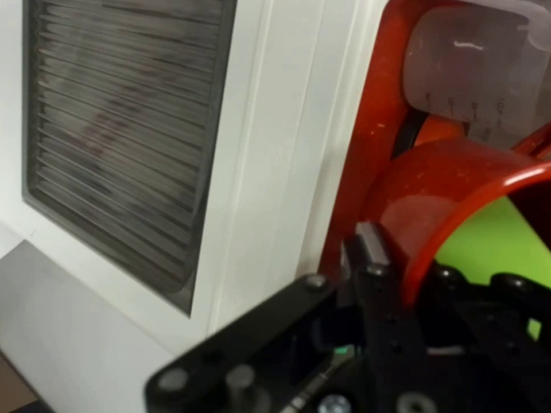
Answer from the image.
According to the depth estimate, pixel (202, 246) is 23.3 cm from the camera.
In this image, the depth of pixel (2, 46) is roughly 34.9 cm.
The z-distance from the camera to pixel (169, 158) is 24.8 cm.
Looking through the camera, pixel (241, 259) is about 21.5 cm away.
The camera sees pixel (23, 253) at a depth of 109.7 cm.
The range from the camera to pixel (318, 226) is 19.2 cm.
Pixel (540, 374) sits 7.6 cm from the camera.
